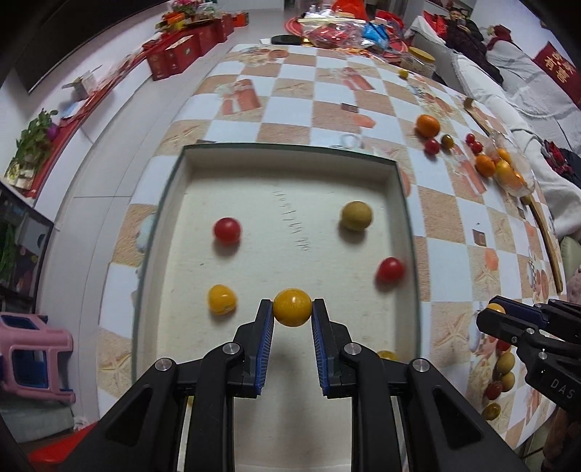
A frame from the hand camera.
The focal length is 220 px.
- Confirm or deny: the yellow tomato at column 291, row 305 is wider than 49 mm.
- no
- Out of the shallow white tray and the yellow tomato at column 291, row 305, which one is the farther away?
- The shallow white tray, it's more distant.
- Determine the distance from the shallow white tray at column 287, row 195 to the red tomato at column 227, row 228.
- Around 66 mm.
